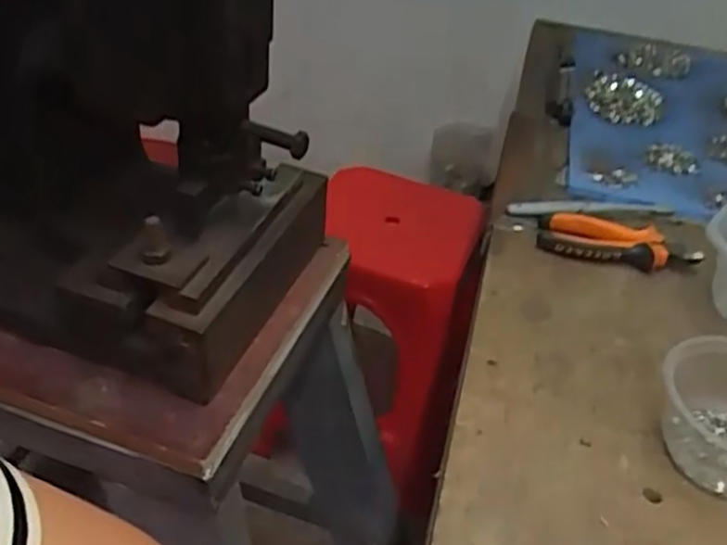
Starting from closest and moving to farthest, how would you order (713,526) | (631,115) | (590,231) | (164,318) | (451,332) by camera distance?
1. (713,526)
2. (164,318)
3. (590,231)
4. (631,115)
5. (451,332)

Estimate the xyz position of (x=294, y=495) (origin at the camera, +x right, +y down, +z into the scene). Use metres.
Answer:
(-0.099, 0.321, 1.069)

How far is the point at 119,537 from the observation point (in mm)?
339

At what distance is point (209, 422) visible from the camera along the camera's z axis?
546mm

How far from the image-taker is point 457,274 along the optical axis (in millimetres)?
1042

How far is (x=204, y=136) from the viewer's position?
1.799ft

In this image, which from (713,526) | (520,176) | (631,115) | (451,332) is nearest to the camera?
(713,526)

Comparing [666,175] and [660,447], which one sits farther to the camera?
[666,175]

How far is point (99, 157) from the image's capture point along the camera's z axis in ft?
1.728

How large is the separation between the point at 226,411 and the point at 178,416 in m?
0.037

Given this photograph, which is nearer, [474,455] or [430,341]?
[474,455]

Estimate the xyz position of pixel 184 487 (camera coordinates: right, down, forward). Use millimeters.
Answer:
(-132, 159, 552)

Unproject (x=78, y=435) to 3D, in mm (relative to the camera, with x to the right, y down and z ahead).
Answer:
(-212, 121, 554)

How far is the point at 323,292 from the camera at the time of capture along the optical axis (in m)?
0.695

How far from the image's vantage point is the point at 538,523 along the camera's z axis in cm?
46.1

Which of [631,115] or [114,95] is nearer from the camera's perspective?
[114,95]

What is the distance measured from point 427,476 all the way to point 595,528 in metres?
0.733

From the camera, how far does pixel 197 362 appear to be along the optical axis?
538 mm

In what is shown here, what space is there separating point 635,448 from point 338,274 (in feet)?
1.019

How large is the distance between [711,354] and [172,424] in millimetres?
388

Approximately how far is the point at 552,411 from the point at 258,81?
1.059ft

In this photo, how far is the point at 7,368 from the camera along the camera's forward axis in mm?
590

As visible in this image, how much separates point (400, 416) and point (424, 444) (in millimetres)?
58
